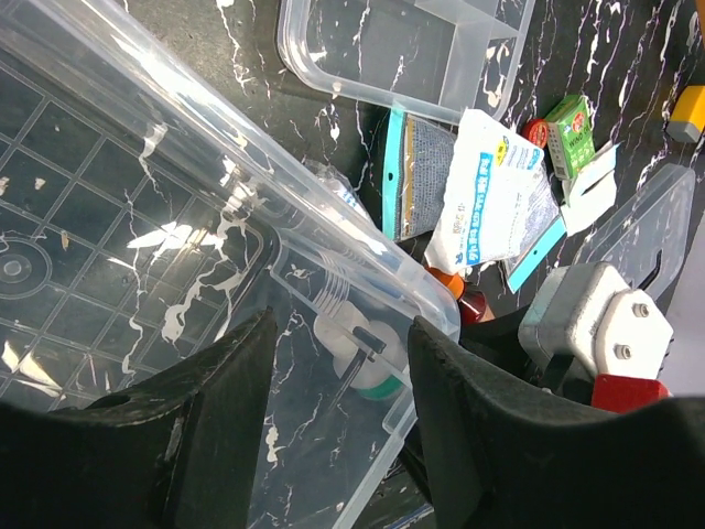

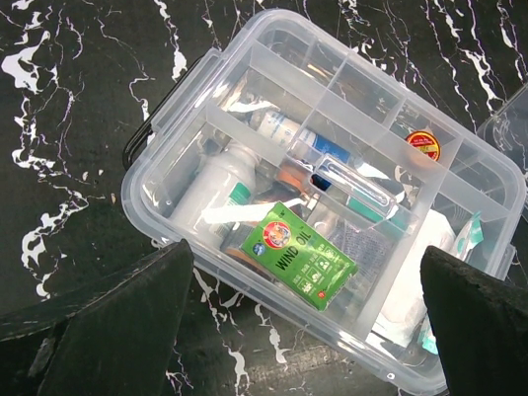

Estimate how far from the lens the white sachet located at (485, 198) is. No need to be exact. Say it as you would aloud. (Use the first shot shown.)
Eleven inches.

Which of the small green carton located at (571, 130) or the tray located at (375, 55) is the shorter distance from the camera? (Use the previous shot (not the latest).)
The tray.

